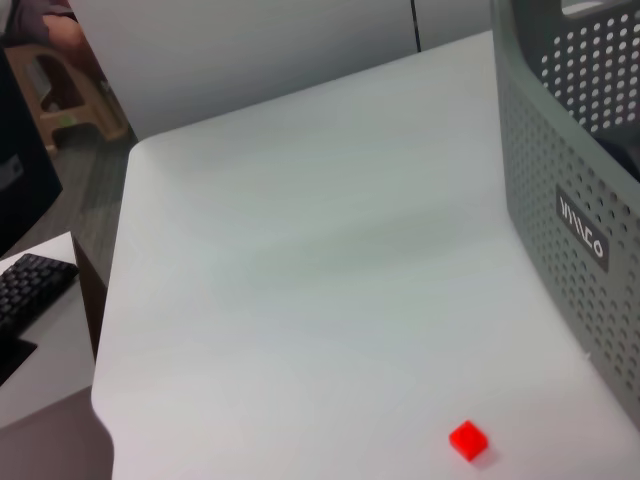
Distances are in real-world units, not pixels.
How far off is pixel column 30, row 68 from pixel column 248, row 399? roughly 239.0cm
i need the depth for pixel column 30, row 68 roughly 239.0cm
Looking at this photo, would you say pixel column 36, row 358 is nearer to the camera than pixel column 248, row 399? no
Range to pixel column 505, row 250? roughly 46.8cm
